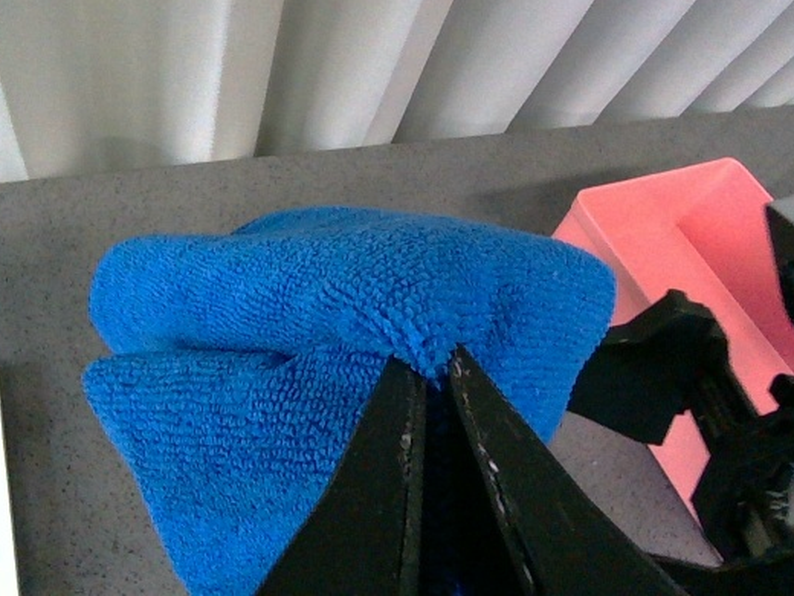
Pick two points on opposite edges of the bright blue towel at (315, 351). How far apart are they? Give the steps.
Actual size ≈ 10.3 cm
Opposite edges: (120, 451), (541, 236)
Apparent size = √((541 − 120)² + (451 − 236)²) = 473 px
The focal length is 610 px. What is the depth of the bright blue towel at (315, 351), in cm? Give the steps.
Depth = focal length × actual size ÷ apparent size = 610 × 10.3 ÷ 473 = 13.3 cm
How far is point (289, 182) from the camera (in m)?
0.599
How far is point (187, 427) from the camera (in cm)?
12.1
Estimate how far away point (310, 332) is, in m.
0.112
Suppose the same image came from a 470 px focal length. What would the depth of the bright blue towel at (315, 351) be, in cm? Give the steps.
Depth = focal length × actual size ÷ apparent size = 470 × 10.3 ÷ 473 = 10.2 cm
